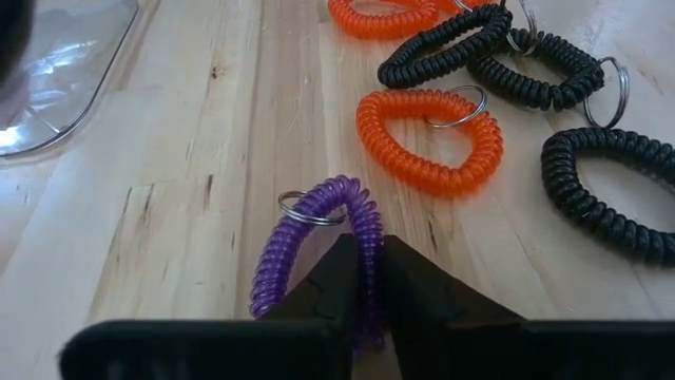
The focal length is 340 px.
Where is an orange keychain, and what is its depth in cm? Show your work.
Position in the image: (373, 26)
Edges: (333, 19), (436, 19)
Span in the image = 436 - 333 = 103 px
Physical span ~ 5.5 cm
Distance = focal length * physical span / span in the image = 340 * 5.5 / 103 = 18.2 cm
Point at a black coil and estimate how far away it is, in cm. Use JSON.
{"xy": [648, 244], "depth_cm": 9.9}
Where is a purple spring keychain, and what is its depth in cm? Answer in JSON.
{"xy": [335, 193], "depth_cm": 11.7}
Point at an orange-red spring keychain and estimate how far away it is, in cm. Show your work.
Position in the image: (444, 181)
Edges: (365, 146), (501, 139)
Span in the image = sqrt((501 - 365)**2 + (146 - 139)**2) = 136 px
Physical span ~ 5.1 cm
Distance = focal length * physical span / span in the image = 340 * 5.1 / 136 = 12.7 cm
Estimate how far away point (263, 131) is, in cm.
15.8
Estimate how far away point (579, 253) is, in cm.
10.8
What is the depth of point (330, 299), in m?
0.065
